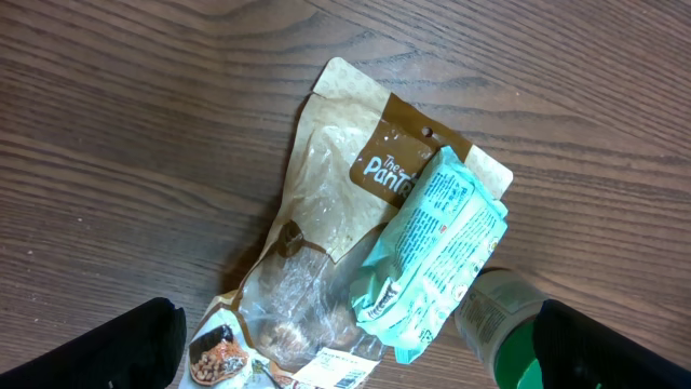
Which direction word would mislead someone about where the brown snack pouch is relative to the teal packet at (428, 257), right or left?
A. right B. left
A
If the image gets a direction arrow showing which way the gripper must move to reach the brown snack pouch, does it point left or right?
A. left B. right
A
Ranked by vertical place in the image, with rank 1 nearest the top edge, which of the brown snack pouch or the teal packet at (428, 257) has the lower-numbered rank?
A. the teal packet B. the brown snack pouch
A
